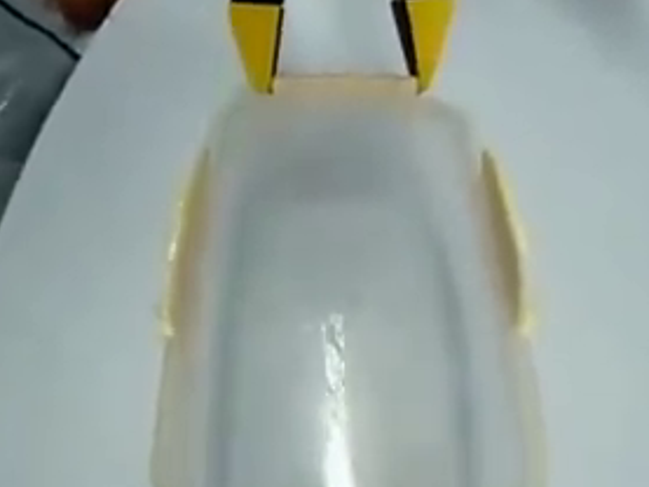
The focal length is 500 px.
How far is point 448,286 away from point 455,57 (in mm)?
233

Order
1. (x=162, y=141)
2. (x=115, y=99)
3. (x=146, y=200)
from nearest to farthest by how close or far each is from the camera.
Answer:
(x=146, y=200)
(x=162, y=141)
(x=115, y=99)

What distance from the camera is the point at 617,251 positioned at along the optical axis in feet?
0.821

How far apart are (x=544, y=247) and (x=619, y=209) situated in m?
0.072

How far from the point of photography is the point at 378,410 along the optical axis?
18.8 centimetres

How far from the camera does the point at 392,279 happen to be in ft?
0.726

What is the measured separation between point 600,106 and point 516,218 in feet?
0.549

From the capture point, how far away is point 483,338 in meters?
0.206

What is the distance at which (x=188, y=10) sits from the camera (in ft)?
1.448

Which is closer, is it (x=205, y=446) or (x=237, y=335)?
(x=205, y=446)

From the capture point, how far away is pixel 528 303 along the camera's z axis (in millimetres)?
227

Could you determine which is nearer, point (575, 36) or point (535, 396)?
point (535, 396)

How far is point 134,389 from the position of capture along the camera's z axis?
0.205 m

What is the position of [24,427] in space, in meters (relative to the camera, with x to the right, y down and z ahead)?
(-0.145, 0.080, 0.194)

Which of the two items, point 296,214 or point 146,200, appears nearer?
point 296,214

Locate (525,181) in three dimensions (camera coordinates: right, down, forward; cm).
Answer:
(12.0, -4.1, 28.2)

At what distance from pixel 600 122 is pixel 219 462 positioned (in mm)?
341

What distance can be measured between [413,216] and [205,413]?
0.134 m

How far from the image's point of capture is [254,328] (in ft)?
0.689

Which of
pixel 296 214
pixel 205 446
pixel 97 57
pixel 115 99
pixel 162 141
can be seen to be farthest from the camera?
pixel 97 57

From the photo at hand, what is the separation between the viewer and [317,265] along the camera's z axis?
0.227m

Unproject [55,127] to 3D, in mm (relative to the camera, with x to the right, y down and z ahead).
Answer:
(-203, -97, 334)

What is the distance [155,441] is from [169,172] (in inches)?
6.40
